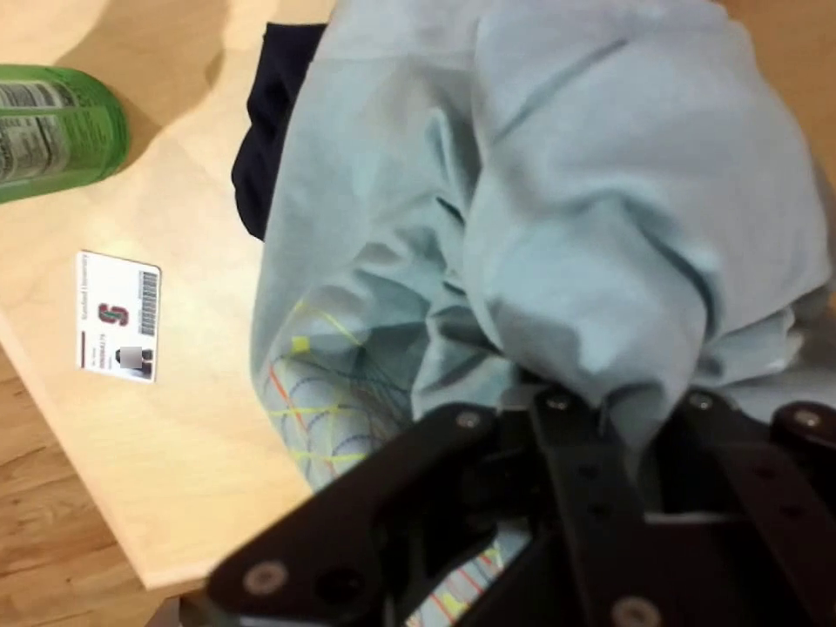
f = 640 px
Q1. How wide is the card at x=118, y=281 from the gripper's point of view?
A1. 5.5 cm.

Q2. Which is farther from the spot the photo was taken from, the card at x=118, y=281 or the green bottle at x=22, y=123?
A2. The card.

